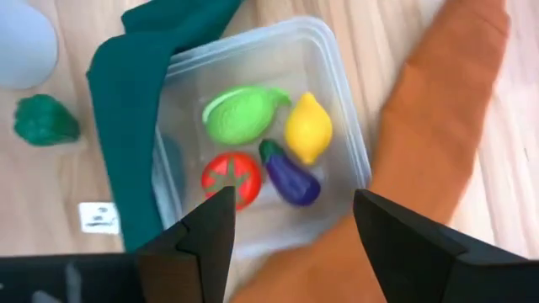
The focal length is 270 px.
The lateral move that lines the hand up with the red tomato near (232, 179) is 4.1 centimeters to the left.
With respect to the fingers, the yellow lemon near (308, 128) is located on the right.
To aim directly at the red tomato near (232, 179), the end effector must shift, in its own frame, down.
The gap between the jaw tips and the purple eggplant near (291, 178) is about 13.9 centimeters.
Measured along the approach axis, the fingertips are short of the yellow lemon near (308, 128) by 13.0 centimeters.
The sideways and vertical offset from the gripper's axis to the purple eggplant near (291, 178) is 1.2 centimeters to the right and 5.2 centimeters down.
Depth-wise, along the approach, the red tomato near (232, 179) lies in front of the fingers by 11.9 centimeters.
